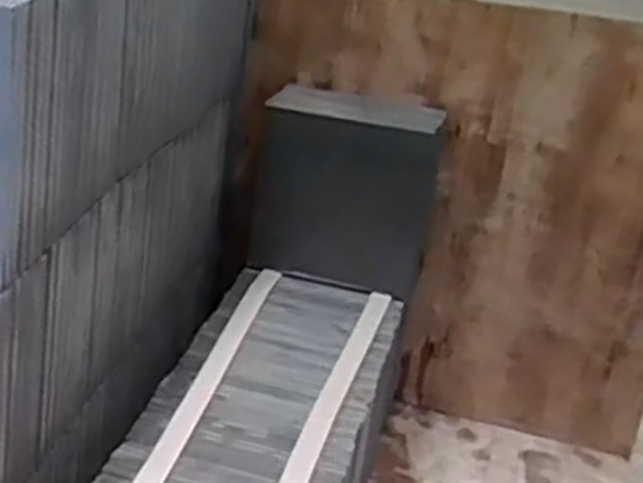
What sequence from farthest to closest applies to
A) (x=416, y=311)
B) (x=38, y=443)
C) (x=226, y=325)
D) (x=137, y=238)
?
1. (x=416, y=311)
2. (x=226, y=325)
3. (x=137, y=238)
4. (x=38, y=443)

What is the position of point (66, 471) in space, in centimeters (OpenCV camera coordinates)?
(-41.2, 37.0, 142.2)

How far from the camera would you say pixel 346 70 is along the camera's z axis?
212.2cm

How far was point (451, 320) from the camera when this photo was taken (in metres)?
2.510

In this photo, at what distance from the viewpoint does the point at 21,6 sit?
3.155ft

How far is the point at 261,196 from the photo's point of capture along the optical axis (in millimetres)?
2472

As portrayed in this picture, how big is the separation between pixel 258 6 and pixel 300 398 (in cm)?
85.4

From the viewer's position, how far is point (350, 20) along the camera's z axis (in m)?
2.014

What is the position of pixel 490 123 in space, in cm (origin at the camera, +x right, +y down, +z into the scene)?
(41.0, -28.7, 225.0)

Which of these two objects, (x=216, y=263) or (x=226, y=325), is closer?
(x=226, y=325)

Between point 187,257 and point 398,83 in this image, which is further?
point 398,83

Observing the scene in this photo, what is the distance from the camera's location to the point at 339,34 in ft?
6.691

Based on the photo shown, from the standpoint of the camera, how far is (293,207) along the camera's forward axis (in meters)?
2.523

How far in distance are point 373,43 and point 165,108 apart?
64.7 centimetres

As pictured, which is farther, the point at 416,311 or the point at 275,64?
the point at 416,311

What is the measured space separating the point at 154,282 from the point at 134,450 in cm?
41.9

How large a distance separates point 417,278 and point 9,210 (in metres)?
1.709

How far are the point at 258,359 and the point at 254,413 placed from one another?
0.191 m

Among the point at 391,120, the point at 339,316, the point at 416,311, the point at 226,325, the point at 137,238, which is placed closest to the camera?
the point at 137,238

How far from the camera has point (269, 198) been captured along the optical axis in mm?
2483

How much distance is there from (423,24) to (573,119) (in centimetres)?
52.7

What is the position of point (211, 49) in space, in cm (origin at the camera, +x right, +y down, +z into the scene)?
(-22.2, -38.6, 181.8)

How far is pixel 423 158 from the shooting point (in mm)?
2289
